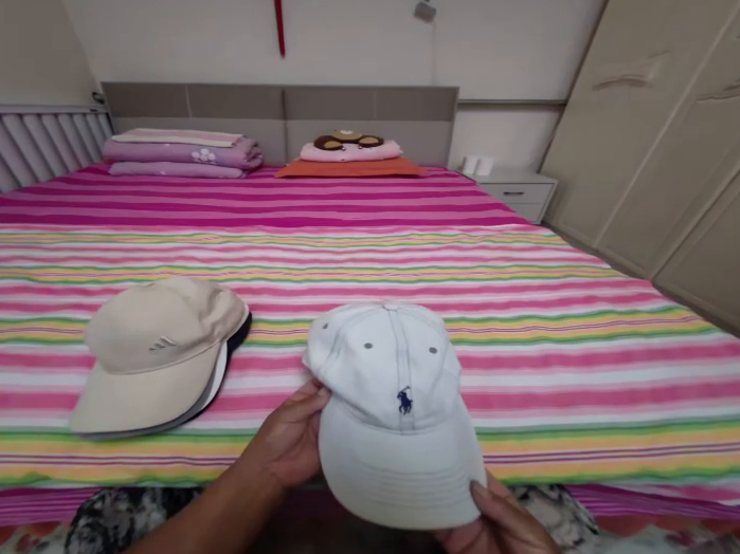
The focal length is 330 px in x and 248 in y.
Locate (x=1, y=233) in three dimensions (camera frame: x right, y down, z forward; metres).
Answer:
(-1.072, -0.166, 0.877)

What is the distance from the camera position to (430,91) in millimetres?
1812

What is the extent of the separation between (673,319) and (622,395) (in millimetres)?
268

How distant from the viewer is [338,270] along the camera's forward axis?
747 millimetres

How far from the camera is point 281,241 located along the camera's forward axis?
89.3cm

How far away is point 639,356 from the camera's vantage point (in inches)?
21.80

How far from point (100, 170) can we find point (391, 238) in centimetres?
176.6

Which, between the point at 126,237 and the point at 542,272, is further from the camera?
the point at 126,237

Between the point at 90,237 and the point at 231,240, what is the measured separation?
407mm

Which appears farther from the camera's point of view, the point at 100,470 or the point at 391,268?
the point at 391,268

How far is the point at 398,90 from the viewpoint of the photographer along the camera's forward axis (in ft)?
5.976

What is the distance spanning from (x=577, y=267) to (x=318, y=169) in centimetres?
122.7

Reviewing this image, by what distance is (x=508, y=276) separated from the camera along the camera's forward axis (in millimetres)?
743

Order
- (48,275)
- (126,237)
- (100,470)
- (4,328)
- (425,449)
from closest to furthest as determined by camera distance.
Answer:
(425,449) → (100,470) → (4,328) → (48,275) → (126,237)

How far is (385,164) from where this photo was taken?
5.224 feet

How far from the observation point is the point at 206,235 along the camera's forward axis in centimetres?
90.6

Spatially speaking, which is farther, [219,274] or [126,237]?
[126,237]

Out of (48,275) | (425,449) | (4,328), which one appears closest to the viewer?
(425,449)

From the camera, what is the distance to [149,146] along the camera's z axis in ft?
4.958

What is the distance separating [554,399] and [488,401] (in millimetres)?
89

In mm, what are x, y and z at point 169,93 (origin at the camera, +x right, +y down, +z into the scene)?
(-1121, -1364, 1674)

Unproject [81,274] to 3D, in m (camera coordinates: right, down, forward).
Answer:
(-0.630, -0.006, 0.681)

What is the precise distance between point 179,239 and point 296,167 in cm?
89.8
